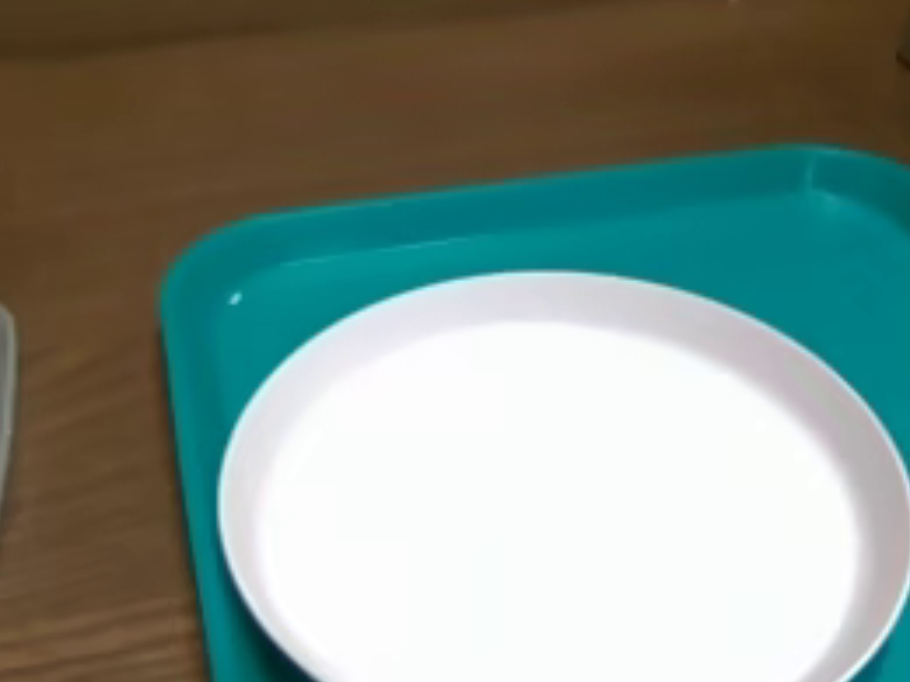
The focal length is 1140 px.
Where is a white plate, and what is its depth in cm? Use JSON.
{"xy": [568, 515], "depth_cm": 31.9}
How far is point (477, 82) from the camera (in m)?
0.554
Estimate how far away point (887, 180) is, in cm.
45.9
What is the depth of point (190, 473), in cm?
31.5
